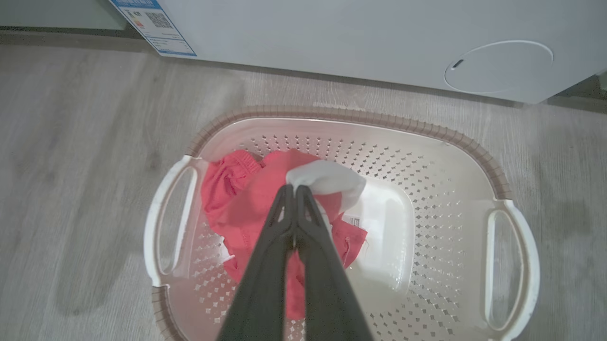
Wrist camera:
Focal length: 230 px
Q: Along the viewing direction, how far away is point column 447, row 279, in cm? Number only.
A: 23.4
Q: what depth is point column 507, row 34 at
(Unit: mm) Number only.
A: 221
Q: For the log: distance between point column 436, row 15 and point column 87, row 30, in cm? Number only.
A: 48.9
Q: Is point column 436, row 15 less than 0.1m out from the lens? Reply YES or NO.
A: NO
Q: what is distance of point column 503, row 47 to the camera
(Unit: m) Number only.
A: 0.238
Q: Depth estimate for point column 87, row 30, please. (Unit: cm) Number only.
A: 34.7
